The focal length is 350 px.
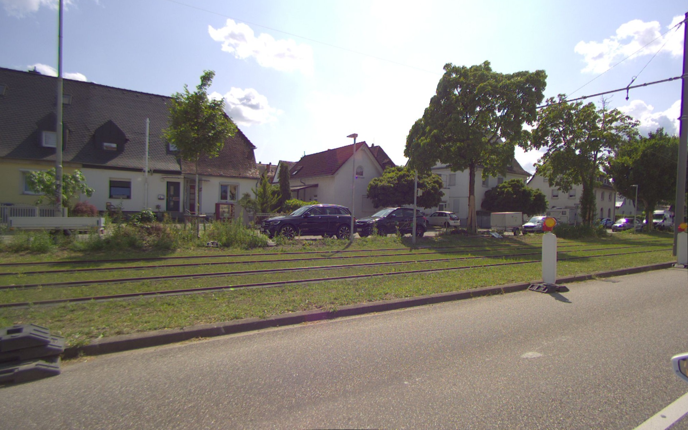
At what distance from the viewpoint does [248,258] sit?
11.0 m

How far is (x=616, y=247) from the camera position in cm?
1822

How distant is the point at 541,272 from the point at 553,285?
0.37 metres

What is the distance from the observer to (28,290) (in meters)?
6.39

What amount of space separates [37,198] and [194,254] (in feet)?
56.4

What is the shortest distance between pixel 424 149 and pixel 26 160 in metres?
23.5

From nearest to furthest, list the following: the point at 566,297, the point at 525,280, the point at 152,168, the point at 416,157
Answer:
the point at 566,297, the point at 525,280, the point at 416,157, the point at 152,168

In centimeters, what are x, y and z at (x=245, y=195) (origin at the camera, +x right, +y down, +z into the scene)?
(-665, -136, 2313)

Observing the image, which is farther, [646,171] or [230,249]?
[646,171]

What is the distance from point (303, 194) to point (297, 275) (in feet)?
96.3

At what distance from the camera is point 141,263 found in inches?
379

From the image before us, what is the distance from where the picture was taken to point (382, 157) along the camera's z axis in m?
55.1

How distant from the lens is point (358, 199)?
112 ft

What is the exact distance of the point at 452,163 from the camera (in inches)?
877

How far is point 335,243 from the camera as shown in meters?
15.1

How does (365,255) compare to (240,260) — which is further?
(365,255)

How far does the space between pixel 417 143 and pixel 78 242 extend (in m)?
16.5

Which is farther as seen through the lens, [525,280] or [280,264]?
[280,264]

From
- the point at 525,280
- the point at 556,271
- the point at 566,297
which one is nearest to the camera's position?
the point at 566,297

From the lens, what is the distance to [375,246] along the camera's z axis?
15389mm

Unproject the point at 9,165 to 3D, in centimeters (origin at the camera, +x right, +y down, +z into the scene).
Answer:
(-1984, -298, 2079)

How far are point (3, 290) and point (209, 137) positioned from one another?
8640mm

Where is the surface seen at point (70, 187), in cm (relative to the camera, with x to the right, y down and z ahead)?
(-1745, -184, 2230)
